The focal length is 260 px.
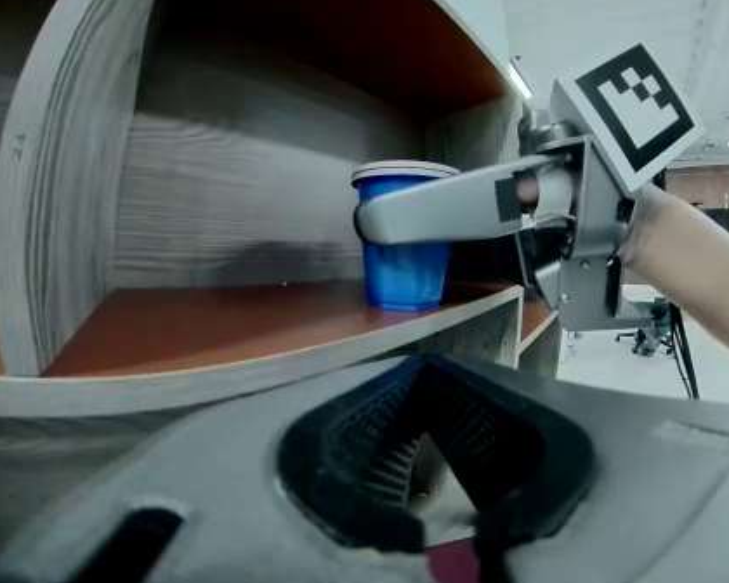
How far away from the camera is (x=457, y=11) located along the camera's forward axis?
11.33 inches

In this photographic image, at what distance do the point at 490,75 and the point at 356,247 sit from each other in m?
0.219

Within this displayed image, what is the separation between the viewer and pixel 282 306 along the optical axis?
0.518 ft

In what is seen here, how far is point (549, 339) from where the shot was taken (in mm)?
430

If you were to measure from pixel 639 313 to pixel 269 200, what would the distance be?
28.1 cm

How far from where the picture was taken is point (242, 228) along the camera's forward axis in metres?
0.199

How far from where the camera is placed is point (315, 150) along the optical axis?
0.719 ft

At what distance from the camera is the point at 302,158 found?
21.4cm

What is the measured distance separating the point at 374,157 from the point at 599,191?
227 millimetres

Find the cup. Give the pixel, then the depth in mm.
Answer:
(407,254), 142 mm

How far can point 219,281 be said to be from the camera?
0.196 metres

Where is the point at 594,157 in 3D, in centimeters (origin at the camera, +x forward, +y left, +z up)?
(7.6, -9.8, 5.4)

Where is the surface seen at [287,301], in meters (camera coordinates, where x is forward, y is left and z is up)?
(0.169, 0.049, -0.007)

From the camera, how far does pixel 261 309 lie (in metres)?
0.147

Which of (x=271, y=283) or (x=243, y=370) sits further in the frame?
(x=271, y=283)

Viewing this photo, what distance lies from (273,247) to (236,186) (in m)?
0.057

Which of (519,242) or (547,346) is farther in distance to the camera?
(547,346)

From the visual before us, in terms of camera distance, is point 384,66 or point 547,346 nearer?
point 384,66
